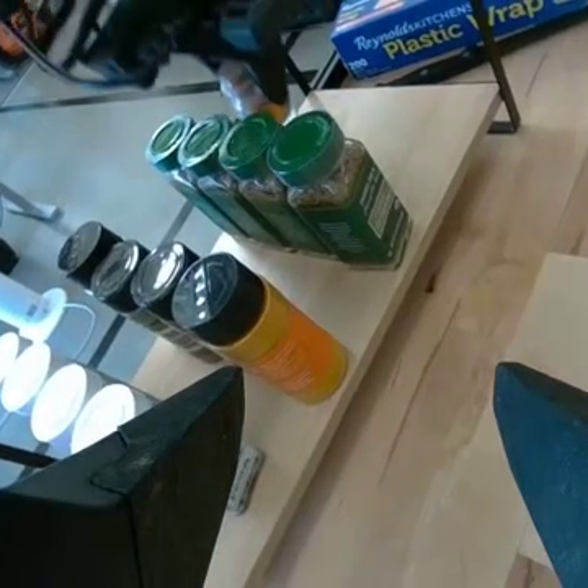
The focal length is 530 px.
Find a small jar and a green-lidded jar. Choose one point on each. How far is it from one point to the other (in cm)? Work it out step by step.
Small jar: pixel (198, 155), depth ≈ 34.3 cm
Green-lidded jar: pixel (342, 198), depth ≈ 29.7 cm
Difference in the image plane ≈ 9.8 cm
Depth difference = 34.3 − 29.7 = 4.6 cm
Straight-line distance = √(difference in the image plane² + depth difference²) = √(9.8² + 4.6²) = 10.8 cm
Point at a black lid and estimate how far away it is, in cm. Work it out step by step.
Position in the image: (219, 294)
Opposite edges: (199, 335), (240, 263)
Size in pixels = √((240 − 199)² + (335 − 263)²) = 83 px
Real size ≈ 4.1 cm
Depth = focal length × real size ÷ size in pixels = 530 × 4.1 ÷ 83 = 26.2 cm
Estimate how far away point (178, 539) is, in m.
0.07
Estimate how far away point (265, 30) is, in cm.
29.5
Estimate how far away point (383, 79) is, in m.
0.53
